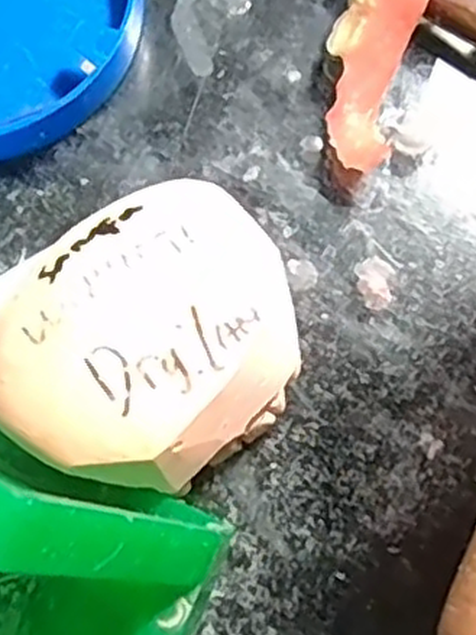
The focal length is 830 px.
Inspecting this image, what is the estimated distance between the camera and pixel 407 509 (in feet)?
0.59

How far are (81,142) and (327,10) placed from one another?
69mm

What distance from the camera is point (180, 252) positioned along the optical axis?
0.527 feet

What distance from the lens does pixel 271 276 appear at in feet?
0.55

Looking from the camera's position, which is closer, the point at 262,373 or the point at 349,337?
the point at 262,373

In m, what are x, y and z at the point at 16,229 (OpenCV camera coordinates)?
(-0.051, -0.020, 0.190)

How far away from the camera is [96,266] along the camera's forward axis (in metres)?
0.16

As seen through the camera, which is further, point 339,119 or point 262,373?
point 339,119

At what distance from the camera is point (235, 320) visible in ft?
0.51

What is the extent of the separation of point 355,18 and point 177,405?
0.327ft

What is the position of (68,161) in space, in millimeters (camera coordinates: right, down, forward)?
(-40, -37, 193)

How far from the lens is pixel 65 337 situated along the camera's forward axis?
6.26 inches

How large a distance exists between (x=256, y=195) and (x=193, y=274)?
39mm

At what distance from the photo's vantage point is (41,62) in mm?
195

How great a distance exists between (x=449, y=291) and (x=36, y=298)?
0.09 metres

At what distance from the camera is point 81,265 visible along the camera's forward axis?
16.3 cm

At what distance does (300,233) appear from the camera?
0.19 meters

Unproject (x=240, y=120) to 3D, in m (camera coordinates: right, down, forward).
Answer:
(0.001, -0.047, 0.194)
